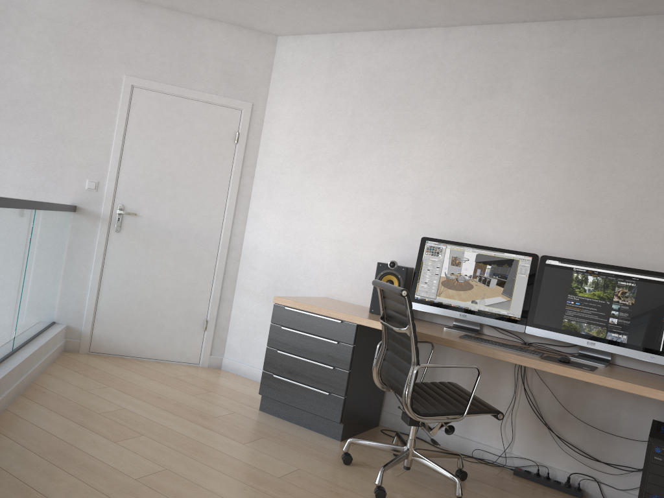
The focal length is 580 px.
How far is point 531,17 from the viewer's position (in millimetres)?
3485

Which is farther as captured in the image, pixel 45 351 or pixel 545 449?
pixel 45 351

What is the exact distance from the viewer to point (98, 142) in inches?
170

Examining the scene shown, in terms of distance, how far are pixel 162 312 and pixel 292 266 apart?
1100mm

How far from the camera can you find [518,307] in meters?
3.33

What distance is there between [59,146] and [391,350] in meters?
2.94

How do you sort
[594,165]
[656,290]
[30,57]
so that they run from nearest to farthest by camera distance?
[656,290]
[594,165]
[30,57]

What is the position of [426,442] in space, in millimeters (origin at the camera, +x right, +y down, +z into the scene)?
(598, 1227, 3646)

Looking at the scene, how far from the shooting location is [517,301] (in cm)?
333

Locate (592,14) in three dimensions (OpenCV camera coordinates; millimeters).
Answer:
(1503, -1353, 3319)

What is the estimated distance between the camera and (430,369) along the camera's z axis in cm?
372

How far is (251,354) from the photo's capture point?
14.7 ft

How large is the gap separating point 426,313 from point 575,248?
0.99 m

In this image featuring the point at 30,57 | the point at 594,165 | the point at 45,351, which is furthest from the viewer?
the point at 30,57

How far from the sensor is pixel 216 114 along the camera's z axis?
4514 mm

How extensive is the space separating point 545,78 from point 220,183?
2478 millimetres

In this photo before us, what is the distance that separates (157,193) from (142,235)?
34 cm

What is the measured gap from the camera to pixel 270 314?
4.42 meters

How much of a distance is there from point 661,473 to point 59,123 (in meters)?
4.33

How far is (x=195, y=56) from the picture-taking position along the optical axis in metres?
4.46

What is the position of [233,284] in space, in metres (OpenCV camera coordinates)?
(-0.79, 0.28, 4.61)

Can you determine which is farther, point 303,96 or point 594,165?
point 303,96

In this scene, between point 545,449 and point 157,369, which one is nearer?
point 545,449
